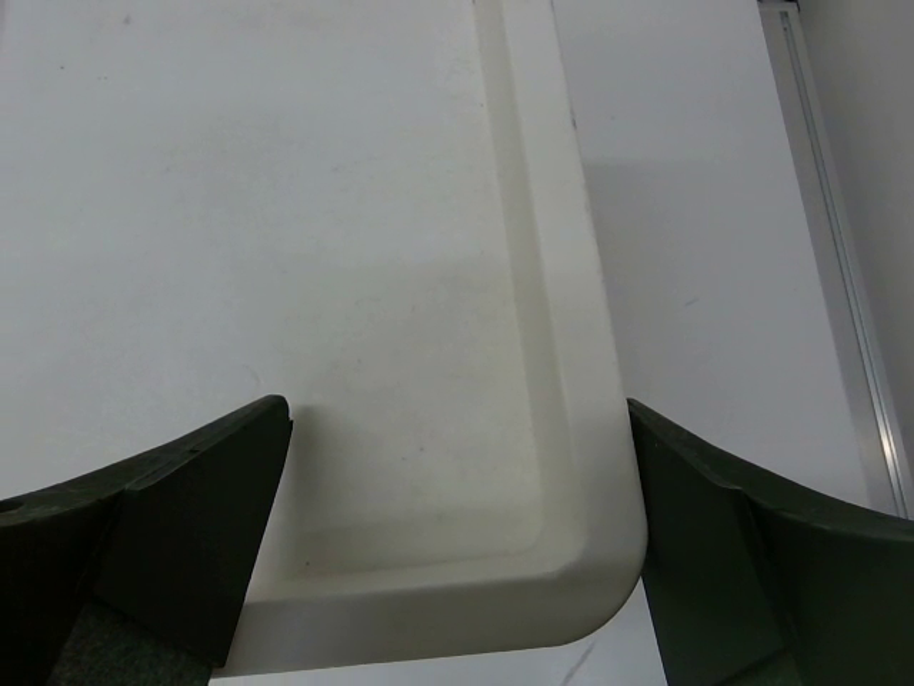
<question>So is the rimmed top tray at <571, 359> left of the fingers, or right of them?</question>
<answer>right</answer>
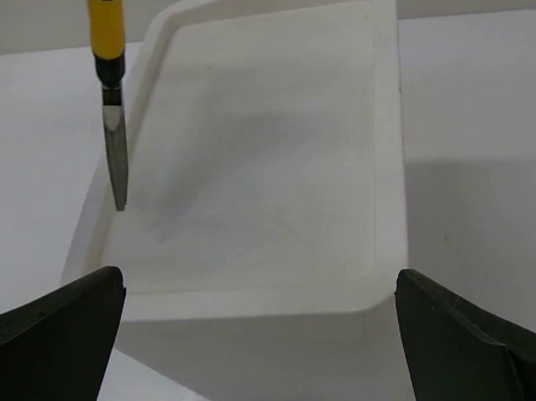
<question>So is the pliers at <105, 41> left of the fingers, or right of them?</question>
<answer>left</answer>
